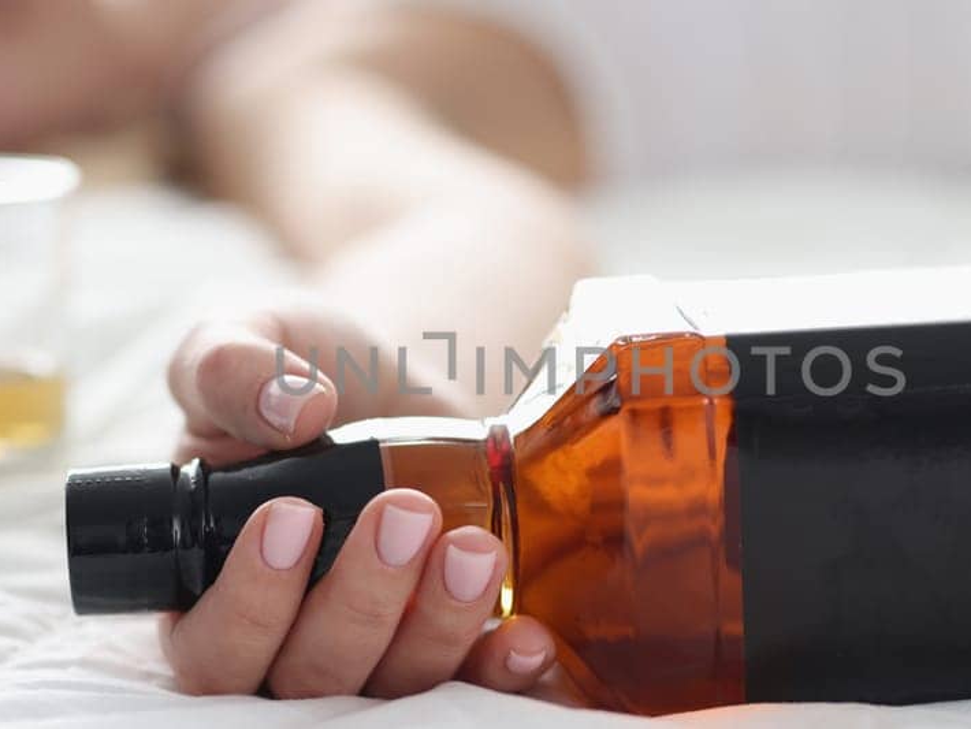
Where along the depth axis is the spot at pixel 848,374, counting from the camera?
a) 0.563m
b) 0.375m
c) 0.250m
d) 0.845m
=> a
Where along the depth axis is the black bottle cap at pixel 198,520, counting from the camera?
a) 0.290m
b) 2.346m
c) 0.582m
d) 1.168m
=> c
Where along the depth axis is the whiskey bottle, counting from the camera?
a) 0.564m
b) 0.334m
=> a
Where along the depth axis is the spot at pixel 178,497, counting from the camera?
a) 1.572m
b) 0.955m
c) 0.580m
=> c
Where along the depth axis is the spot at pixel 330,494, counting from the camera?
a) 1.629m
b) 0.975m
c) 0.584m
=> c
